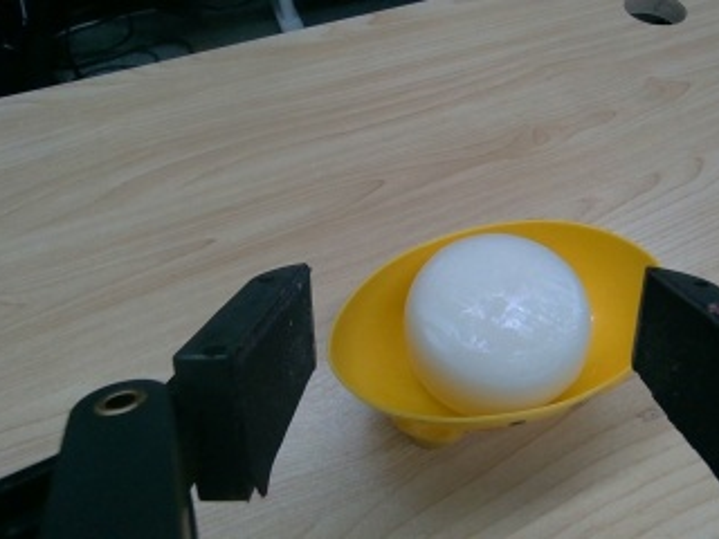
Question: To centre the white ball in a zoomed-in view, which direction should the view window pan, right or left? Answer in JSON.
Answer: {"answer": "right"}

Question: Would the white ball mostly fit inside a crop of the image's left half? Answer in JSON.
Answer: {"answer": "no"}

